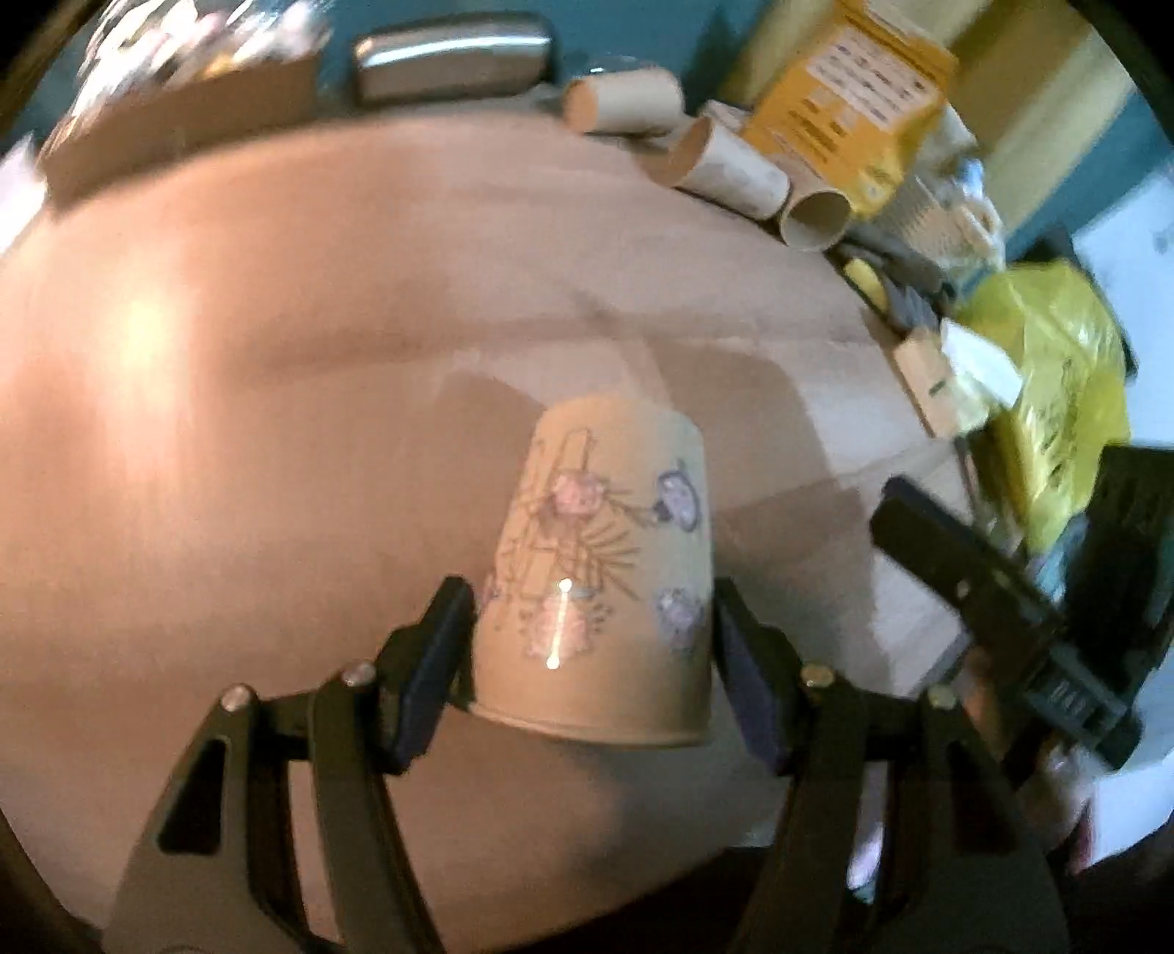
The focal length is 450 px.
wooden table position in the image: (294, 331)
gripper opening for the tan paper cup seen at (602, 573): 5 cm
